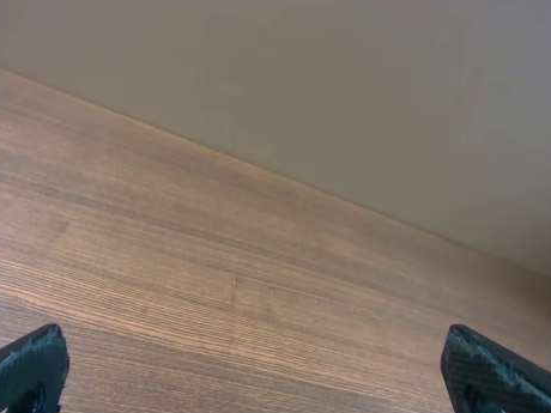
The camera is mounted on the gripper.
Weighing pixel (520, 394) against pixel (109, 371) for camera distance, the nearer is pixel (520, 394).
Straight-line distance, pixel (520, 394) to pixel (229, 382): 250 millimeters.
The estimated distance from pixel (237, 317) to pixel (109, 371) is 121 millimeters.
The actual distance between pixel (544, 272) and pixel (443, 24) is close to 566 millimeters.
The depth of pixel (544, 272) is 800 millimeters.
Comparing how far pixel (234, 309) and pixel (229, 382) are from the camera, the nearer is pixel (229, 382).
